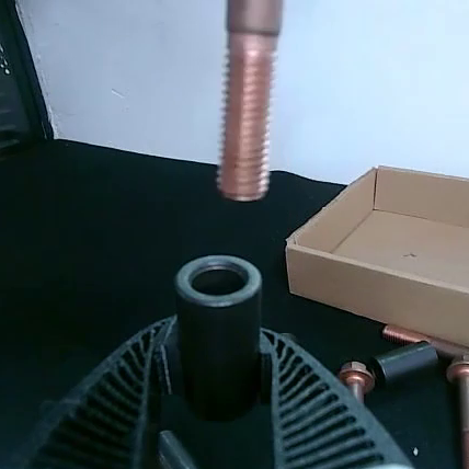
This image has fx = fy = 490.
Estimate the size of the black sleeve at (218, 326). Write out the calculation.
Physical size ≈ 4.0 cm
Edges: (218, 255), (218, 420)
Size in the image = 420 − 255 = 165 px
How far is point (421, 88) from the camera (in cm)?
42.4
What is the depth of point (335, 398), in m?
0.10
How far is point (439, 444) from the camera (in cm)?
23.8
